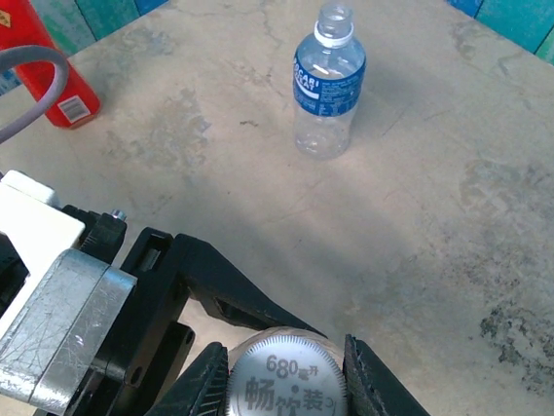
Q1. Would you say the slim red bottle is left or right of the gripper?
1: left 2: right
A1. 1: left

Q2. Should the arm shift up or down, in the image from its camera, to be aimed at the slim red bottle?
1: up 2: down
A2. 1: up

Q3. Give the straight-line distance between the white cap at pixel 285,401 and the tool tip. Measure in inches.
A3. 0.4 in.

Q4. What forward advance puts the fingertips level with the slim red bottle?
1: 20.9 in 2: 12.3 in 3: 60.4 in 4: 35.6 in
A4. 2: 12.3 in

